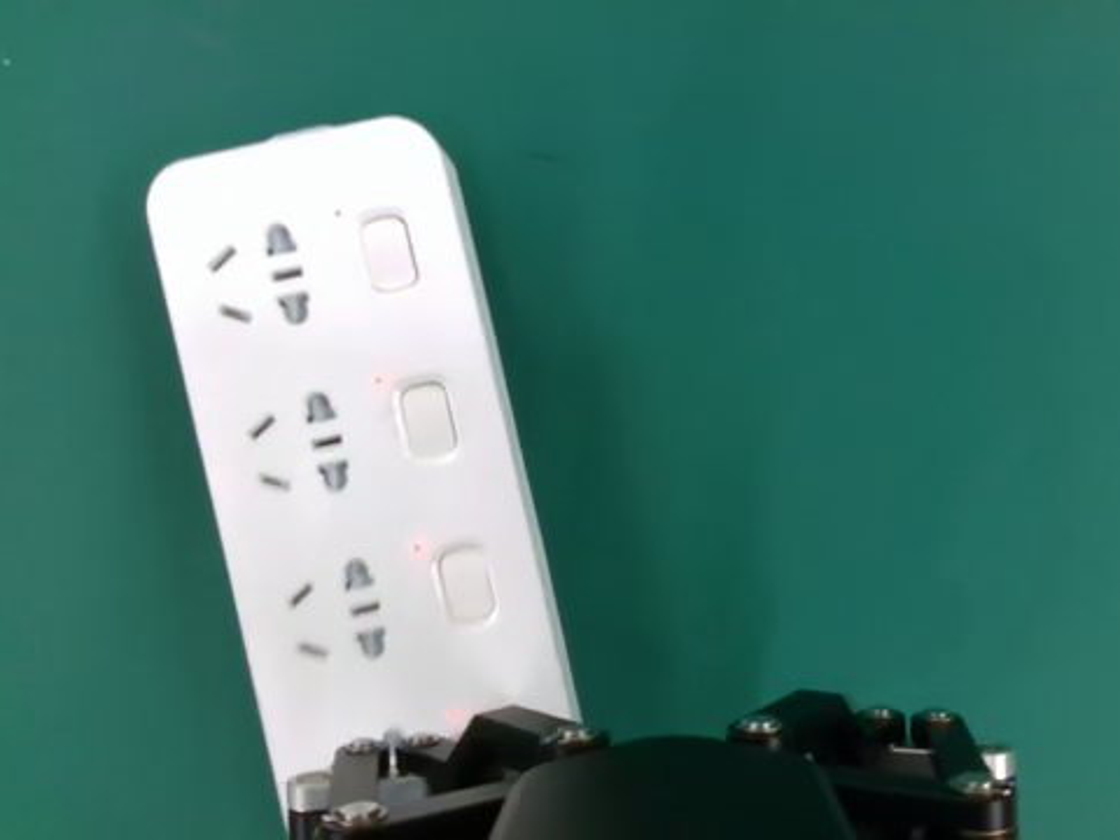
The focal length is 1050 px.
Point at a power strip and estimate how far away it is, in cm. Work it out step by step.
Location: (309, 222)
Endpoints: (208, 486), (508, 418)
Size in pixels = √((508 − 208)² + (486 − 418)²) = 308 px
Actual size ≈ 7.5 cm
Distance from the camera = focal length × actual size / size in pixels = 1050 × 7.5 / 308 = 25.6 cm
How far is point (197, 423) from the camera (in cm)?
26.0
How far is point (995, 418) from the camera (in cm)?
29.5
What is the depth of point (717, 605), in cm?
29.2
